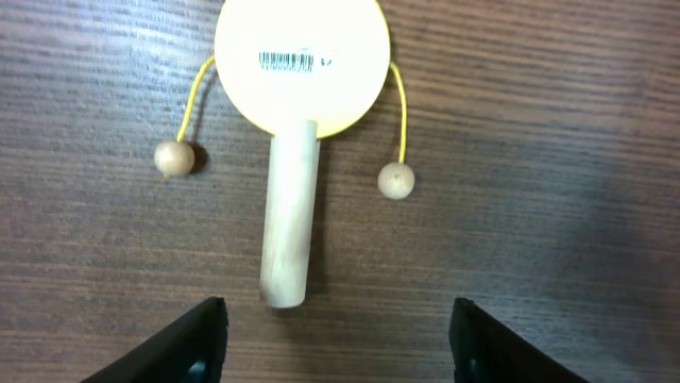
Which is closer to the manipulator's fingertips, the ball at pixel (397,177) or the disc at pixel (303,48)? the ball
